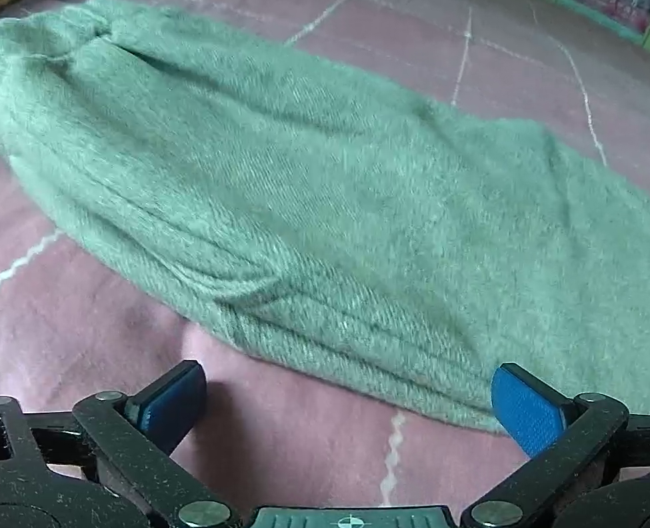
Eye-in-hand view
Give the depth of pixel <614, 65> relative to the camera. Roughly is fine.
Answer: 722 mm
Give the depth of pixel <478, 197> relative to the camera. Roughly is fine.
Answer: 268 mm
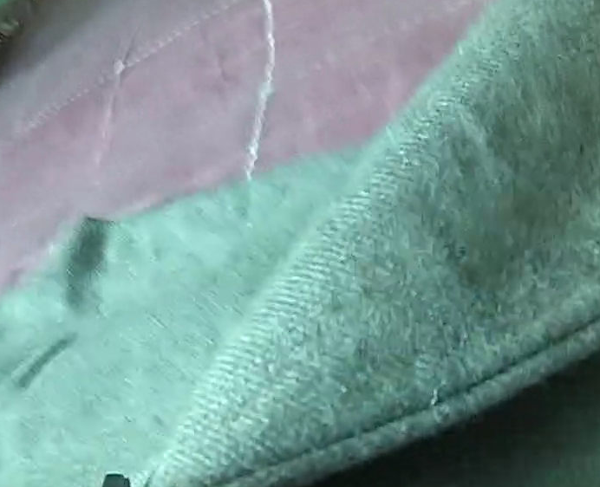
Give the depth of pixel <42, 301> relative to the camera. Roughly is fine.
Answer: 320 mm
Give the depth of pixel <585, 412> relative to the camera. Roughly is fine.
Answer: 141 mm
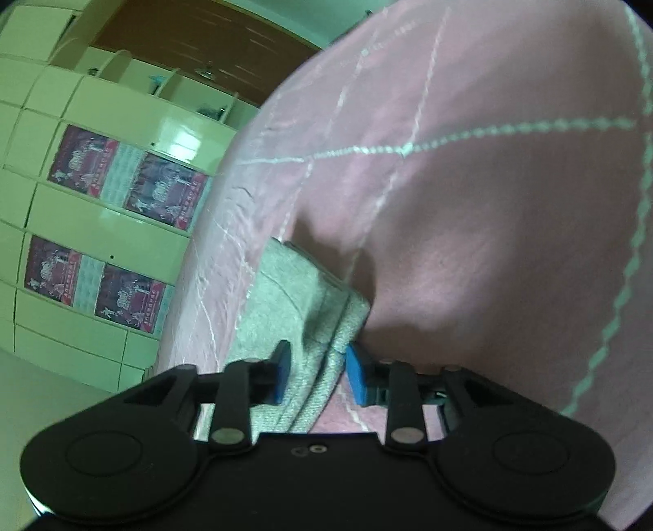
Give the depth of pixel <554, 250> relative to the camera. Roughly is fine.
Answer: 78 mm
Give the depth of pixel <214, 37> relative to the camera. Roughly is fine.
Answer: 1830 mm
